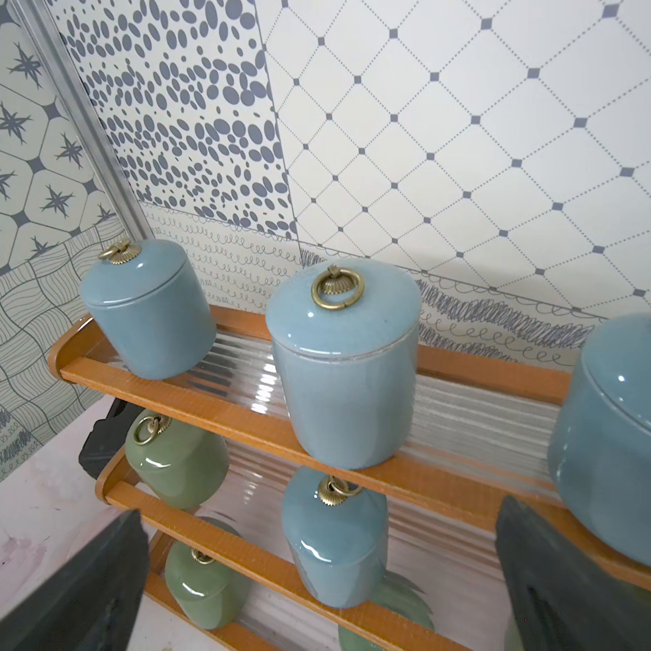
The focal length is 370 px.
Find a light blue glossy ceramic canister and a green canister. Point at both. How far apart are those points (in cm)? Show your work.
Light blue glossy ceramic canister: at (141, 292), depth ≈ 23.7 cm
Green canister: at (178, 455), depth ≈ 30.5 cm
Difference across the image ≈ 12.2 cm
Depth difference = 30.5 − 23.7 = 6.8 cm
Total distance = √(difference across the image² + depth difference²) = √(12.2² + 6.8²) = 14.0 cm
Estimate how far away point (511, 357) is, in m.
0.380
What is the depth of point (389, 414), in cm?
18.7
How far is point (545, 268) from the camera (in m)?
0.310
